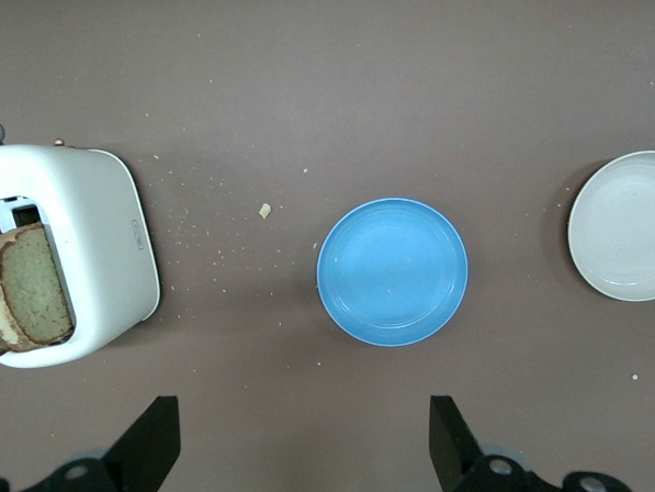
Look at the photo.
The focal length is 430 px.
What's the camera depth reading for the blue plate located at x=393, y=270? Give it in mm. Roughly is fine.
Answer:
573
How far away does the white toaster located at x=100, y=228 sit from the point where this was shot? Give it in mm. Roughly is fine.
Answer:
447
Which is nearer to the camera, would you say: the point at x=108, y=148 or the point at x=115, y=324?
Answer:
point at x=115, y=324
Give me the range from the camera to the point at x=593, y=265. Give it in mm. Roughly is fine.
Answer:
563
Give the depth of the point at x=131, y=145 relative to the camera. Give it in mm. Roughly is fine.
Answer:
554
